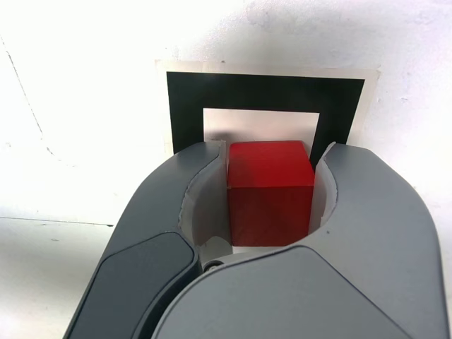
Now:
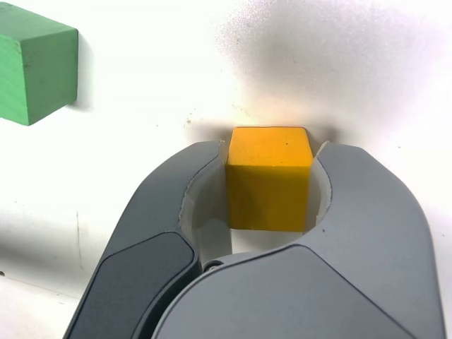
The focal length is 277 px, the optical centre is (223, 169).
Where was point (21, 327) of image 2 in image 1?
[28, 300]
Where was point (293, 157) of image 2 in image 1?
moved
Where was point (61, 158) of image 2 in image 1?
out of view
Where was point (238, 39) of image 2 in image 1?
out of view
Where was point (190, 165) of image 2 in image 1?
moved
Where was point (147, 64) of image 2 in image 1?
out of view
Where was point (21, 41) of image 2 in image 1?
out of view
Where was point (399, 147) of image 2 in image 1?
out of view
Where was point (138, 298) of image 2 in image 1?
on the gripper
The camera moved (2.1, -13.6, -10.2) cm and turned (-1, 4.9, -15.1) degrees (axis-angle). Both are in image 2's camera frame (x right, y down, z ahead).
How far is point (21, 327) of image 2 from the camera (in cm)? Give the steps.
In image 1: (28, 300)
Lens distortion: small
With the camera's turn undone = (28, 300) rotated by (1, -4.9, 15.1) degrees = (-38, 241)
Parallax in y = 241 - 327 = -86 px
Pixels from centre = 241 - 169 = 72 px
Depth = (focal length × move down - pixels from centre × move ahead) / parallax = (277 × (-13.6) - 72 × (-10.2)) / (-86) = (-3767.2 - (-734.4)) / (-86) = -3032.8 / (-86) = 35.3 cm
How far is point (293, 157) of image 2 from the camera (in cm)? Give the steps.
In image 1: it moved, so can't triangulate
Depth by eye ≈ 12.1 cm
